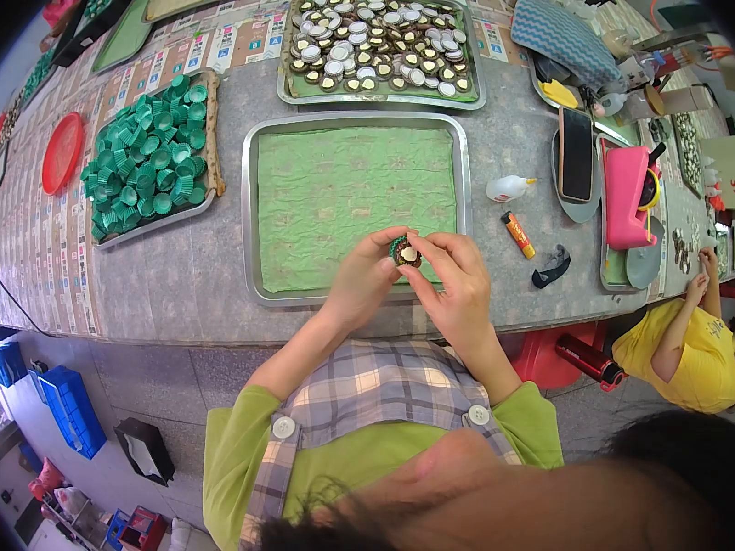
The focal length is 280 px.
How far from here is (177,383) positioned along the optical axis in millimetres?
1166

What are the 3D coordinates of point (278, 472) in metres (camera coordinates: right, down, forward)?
(-0.078, 0.167, 0.191)

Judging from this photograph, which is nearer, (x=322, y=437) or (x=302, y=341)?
(x=322, y=437)

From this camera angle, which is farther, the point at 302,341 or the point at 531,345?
the point at 531,345

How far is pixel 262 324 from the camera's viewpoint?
394 millimetres

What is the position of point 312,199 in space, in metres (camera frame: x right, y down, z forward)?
(-0.075, -0.104, 0.376)

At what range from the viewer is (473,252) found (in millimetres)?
247

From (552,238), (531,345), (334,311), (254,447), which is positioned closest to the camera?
(254,447)

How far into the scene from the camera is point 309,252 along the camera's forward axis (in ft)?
1.25

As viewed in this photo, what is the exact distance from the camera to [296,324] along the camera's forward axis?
39.7cm

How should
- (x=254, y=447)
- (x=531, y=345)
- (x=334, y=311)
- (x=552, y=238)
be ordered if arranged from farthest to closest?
(x=531, y=345) > (x=552, y=238) > (x=334, y=311) > (x=254, y=447)

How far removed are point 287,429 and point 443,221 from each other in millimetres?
325

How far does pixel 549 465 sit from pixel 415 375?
182 mm

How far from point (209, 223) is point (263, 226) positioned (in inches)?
3.66

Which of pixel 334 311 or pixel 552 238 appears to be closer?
pixel 334 311

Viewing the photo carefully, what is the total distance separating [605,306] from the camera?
401 mm

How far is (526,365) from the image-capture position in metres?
0.75

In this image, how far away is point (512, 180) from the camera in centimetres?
32.3

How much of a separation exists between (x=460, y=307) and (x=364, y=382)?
12.5cm

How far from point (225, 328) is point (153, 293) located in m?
0.16

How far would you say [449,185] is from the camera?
376mm

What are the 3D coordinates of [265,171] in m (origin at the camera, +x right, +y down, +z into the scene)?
(-0.144, -0.148, 0.365)

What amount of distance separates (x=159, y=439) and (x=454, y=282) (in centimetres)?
200.3
